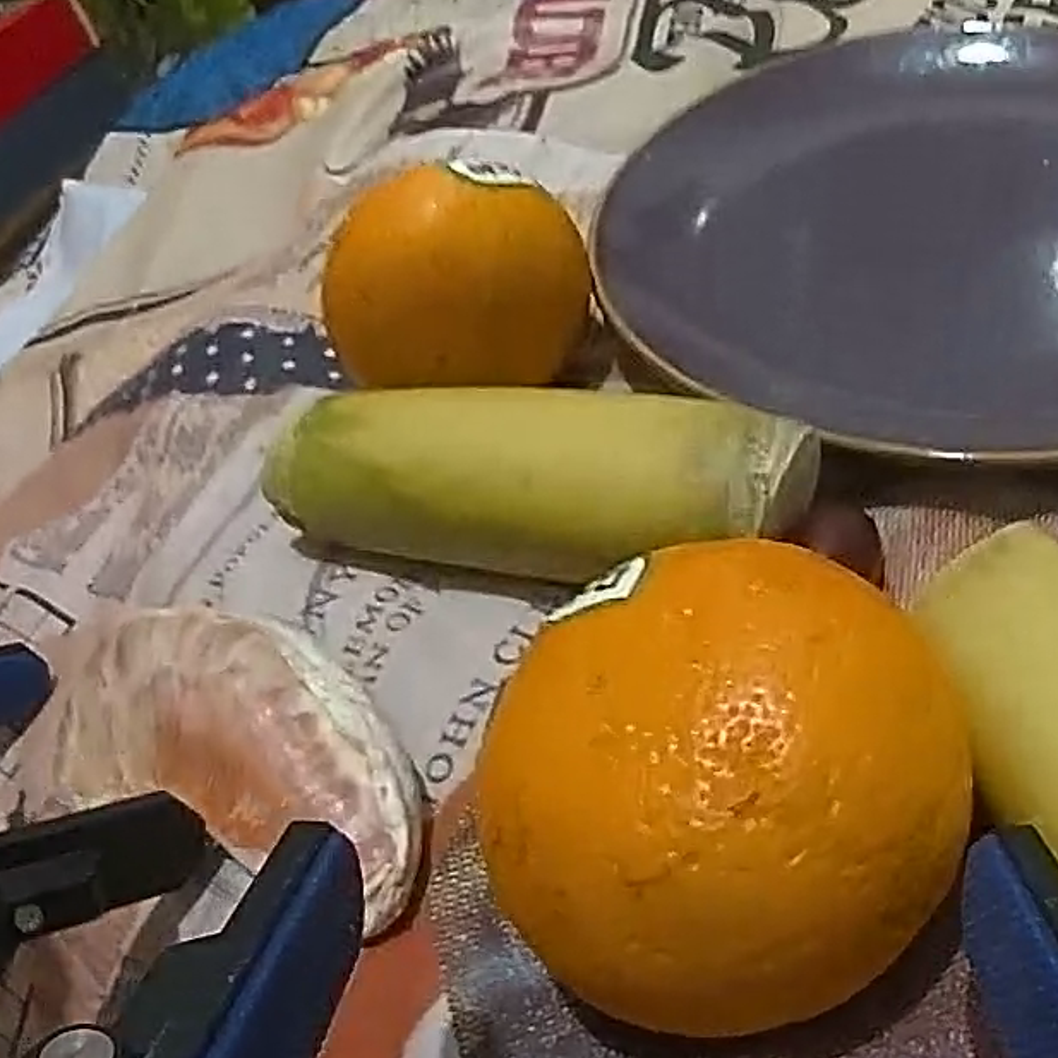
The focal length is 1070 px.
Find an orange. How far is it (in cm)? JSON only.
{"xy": [729, 758], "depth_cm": 11.6}
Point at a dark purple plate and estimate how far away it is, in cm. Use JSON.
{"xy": [928, 247], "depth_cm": 25.2}
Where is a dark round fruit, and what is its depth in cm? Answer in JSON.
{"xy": [853, 525], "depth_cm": 18.1}
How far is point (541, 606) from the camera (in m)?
0.20
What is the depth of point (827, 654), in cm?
12.2
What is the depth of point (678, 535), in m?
0.18
